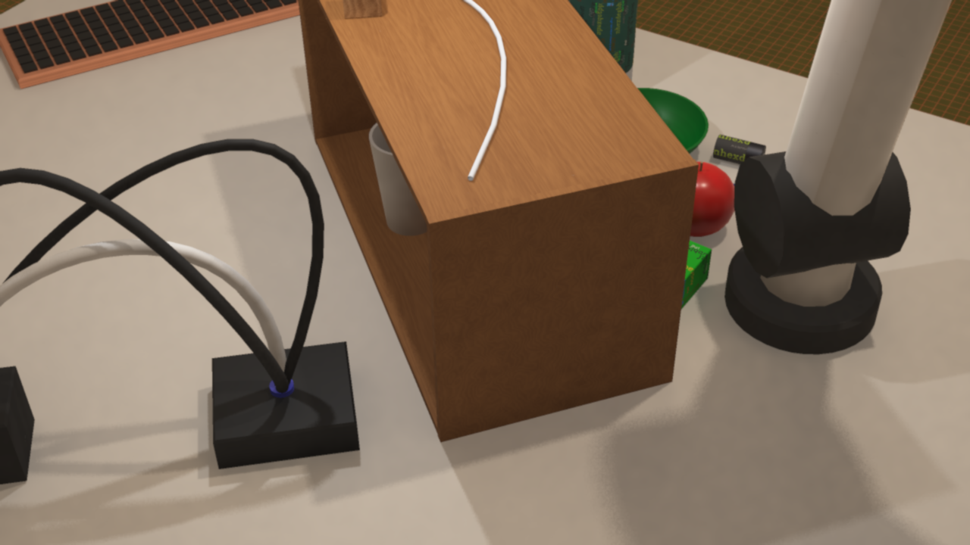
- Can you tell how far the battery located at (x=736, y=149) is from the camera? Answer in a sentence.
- From where the picture was taken, the battery located at (x=736, y=149) is about 1.35 metres away.
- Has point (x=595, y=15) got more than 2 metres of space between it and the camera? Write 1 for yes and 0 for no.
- 0
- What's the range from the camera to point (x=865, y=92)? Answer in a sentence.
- The depth of point (x=865, y=92) is 0.97 metres.
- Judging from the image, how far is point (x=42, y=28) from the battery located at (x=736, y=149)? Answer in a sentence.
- The vector from point (x=42, y=28) to the battery located at (x=736, y=149) has a length of 0.85 metres.
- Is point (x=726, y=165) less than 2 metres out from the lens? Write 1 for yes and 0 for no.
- 1
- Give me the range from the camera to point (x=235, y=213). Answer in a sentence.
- Point (x=235, y=213) appears at a camera distance of 1.31 metres.
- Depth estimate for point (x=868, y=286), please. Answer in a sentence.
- From where the picture was taken, point (x=868, y=286) is about 1.16 metres away.
